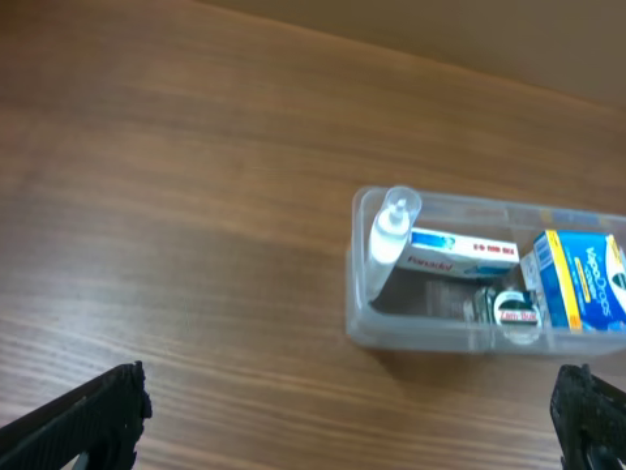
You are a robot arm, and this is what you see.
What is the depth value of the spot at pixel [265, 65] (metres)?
0.596m
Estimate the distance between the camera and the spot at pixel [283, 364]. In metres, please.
0.393m
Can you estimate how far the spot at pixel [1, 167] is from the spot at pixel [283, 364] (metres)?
0.357m
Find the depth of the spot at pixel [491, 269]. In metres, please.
0.430m
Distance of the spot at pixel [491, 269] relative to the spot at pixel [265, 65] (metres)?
0.406m
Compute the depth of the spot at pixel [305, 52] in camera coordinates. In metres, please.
0.620m
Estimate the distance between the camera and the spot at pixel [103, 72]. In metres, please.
0.552m
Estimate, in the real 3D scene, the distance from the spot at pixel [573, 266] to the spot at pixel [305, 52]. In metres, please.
0.458m
